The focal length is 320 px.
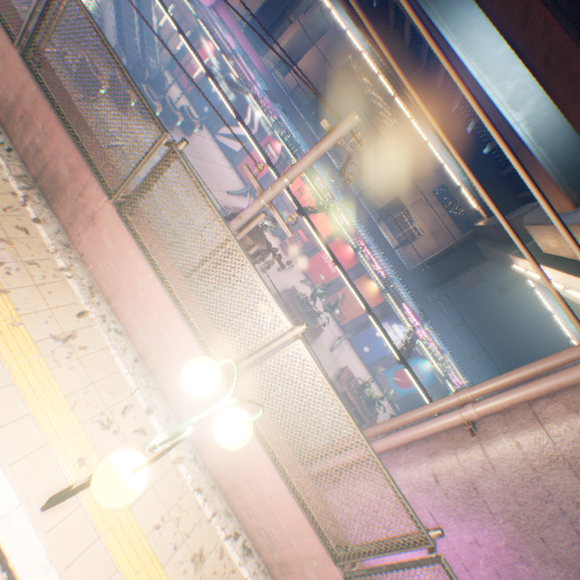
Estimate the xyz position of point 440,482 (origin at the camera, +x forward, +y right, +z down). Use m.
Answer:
(4.81, 2.20, 2.82)

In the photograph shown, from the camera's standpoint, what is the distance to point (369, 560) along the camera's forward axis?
5.49 m

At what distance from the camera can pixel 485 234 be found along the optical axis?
2527 cm

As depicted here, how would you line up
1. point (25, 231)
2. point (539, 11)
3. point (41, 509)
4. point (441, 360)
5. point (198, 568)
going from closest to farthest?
point (41, 509) → point (198, 568) → point (25, 231) → point (539, 11) → point (441, 360)

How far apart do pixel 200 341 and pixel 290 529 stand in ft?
8.18

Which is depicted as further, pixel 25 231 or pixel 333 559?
pixel 25 231

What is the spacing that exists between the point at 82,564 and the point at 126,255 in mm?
3174

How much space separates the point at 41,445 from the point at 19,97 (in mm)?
4563

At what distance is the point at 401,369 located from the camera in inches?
1030

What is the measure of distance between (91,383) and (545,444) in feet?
18.6

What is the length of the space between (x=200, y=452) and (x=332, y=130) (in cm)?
496

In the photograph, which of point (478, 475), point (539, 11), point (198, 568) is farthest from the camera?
point (539, 11)

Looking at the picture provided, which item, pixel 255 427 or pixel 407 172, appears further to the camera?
pixel 407 172

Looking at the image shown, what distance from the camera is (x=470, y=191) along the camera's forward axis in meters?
26.4

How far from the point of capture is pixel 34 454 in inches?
117

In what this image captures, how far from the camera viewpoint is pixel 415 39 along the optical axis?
66.0ft

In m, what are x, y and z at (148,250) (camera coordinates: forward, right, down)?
(3.90, -1.74, -0.49)

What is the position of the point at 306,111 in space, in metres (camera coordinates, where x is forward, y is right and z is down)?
(46.91, 2.34, -26.06)

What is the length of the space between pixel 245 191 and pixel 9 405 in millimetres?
24699

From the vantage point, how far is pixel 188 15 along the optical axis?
26.1 m

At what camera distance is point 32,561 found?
102 inches

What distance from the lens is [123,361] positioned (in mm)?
4145

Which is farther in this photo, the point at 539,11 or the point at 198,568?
the point at 539,11
